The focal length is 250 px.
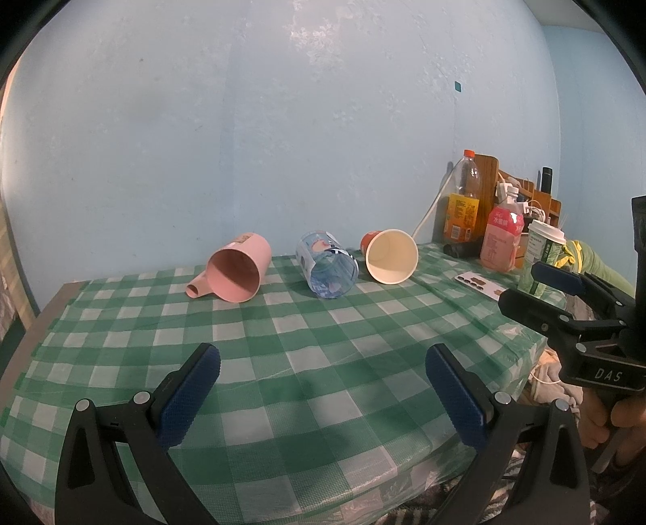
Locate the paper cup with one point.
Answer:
(392, 257)

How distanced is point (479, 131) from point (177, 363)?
89.9cm

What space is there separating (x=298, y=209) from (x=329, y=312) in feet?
0.758

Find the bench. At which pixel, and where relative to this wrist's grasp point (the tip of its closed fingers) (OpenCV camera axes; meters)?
(283, 364), offset (-0.034, 0.051, 0.090)

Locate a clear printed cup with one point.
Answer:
(327, 265)

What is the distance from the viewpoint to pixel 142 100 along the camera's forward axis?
255 mm

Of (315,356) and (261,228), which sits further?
(261,228)

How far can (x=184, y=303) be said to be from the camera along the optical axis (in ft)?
0.970

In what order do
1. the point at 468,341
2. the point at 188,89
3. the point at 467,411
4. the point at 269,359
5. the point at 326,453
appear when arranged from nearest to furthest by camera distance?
the point at 467,411 < the point at 326,453 < the point at 269,359 < the point at 468,341 < the point at 188,89

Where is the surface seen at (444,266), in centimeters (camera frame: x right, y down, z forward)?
(25.7, -1.2, 46.8)

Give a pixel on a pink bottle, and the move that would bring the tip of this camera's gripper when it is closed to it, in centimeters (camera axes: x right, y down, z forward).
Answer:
(501, 238), offset (39.6, -10.8, 30.2)

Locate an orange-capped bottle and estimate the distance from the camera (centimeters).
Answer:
(464, 202), 53.3 centimeters

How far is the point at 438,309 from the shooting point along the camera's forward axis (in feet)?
1.056

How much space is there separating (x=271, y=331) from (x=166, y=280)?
22.0cm

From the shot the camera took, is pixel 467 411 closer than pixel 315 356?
Yes

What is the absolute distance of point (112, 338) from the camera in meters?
0.207

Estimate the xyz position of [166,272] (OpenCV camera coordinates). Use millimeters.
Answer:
(-267, 0, 377)

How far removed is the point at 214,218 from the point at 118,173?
7.98 inches

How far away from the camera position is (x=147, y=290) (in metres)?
0.312

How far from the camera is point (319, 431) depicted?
156mm

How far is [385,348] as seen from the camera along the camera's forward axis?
0.247m

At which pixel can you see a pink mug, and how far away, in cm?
[236,269], 35.2 cm

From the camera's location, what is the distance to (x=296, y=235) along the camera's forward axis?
1.558 feet
